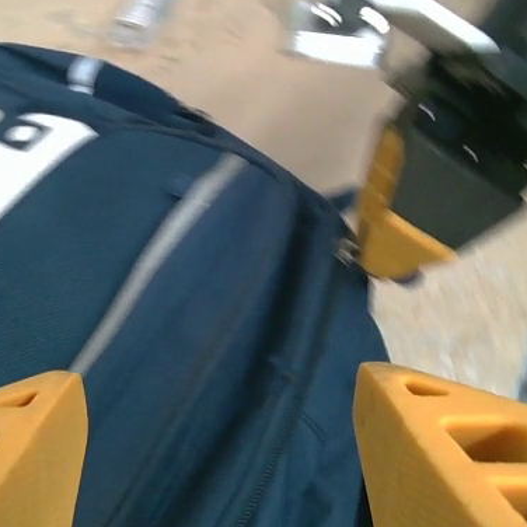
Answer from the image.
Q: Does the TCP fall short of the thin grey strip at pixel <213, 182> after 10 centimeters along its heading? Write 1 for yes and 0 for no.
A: 1
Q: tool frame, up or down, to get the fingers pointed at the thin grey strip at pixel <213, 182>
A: down
